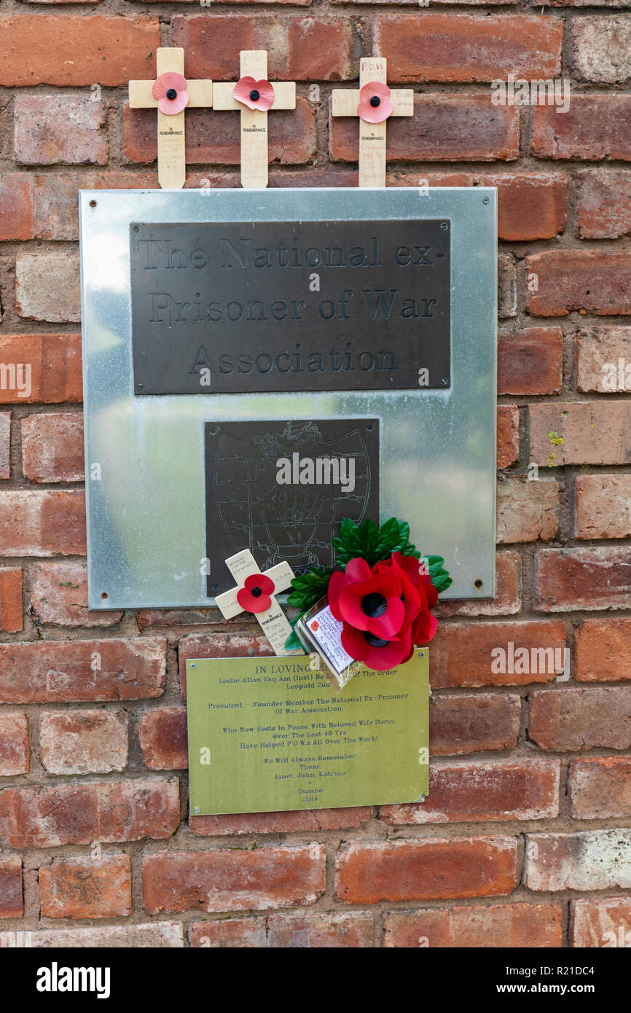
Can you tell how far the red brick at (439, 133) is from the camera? 104.0 cm.
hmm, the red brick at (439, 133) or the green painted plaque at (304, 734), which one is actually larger The green painted plaque.
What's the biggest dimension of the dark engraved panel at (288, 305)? 35.8 cm.
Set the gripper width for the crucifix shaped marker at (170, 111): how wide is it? 9.1 cm.
